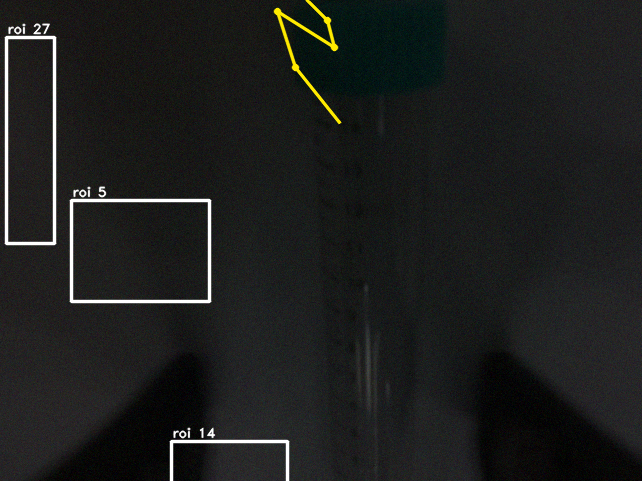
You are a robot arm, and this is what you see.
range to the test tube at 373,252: 12.0 centimetres
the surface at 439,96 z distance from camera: 10.9 centimetres
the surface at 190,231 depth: 12.3 centimetres
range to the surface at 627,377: 13.3 centimetres
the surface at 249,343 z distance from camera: 13.3 centimetres
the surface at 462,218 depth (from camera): 12.0 centimetres
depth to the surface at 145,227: 12.3 centimetres
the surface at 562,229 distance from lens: 11.9 centimetres
